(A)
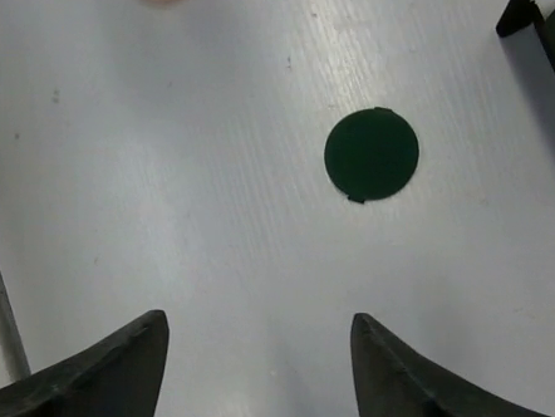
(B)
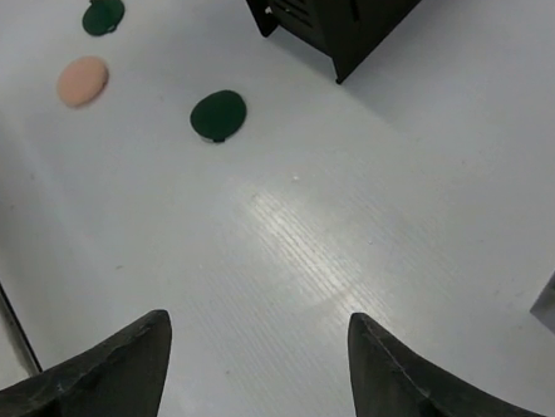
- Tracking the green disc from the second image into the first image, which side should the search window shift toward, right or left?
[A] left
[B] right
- B
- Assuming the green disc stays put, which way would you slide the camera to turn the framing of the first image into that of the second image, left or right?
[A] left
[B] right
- B
